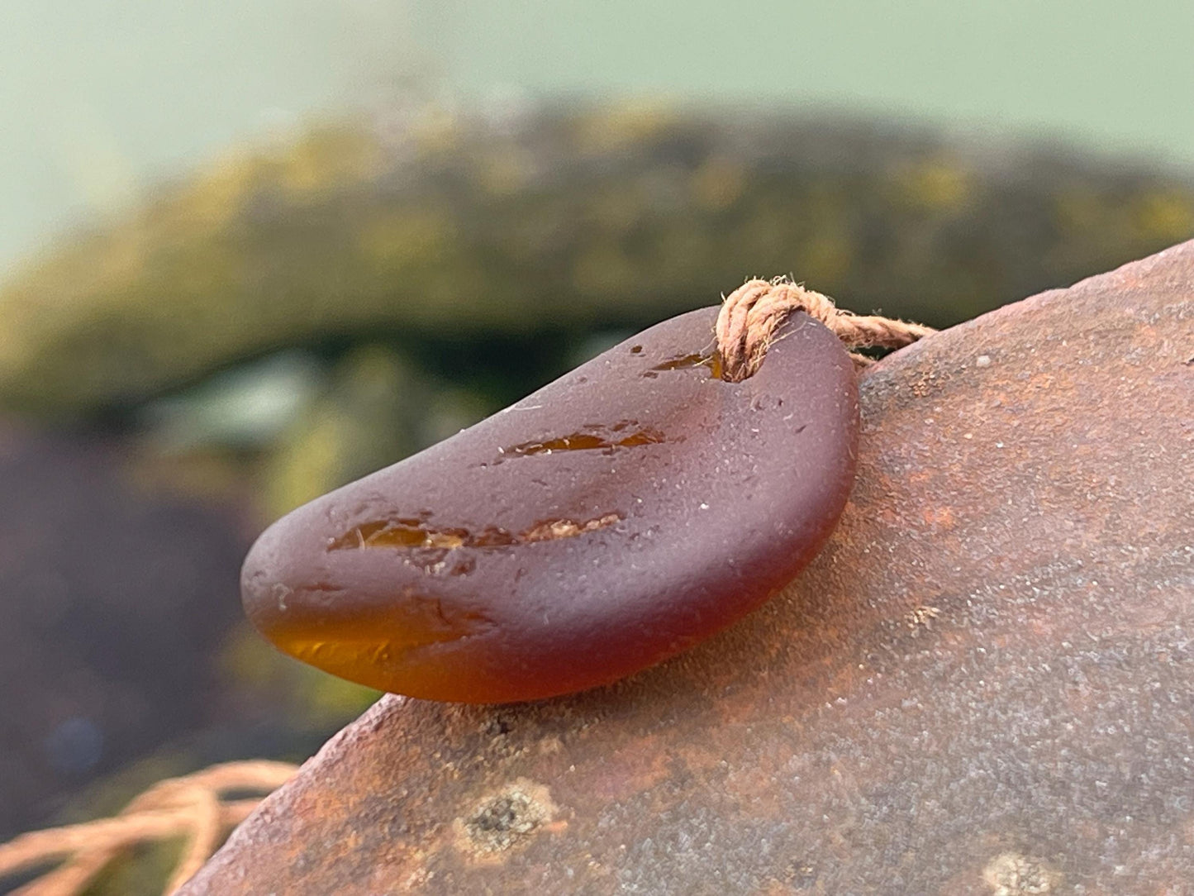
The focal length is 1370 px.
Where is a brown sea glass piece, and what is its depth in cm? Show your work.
Pixel: (571, 523)
Endpoints: (270, 638), (858, 413)
Span in the image = sqrt((858 - 270)^2 + (638 - 413)^2) = 630 px
Actual span ≈ 2.9 cm
Depth = focal length * actual span / span in the image = 1370 * 2.9 / 630 = 6.3 cm
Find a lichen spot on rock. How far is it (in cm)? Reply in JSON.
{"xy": [505, 818], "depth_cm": 6.4}
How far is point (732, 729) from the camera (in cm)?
6.4
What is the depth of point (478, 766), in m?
0.065
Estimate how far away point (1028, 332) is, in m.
0.074
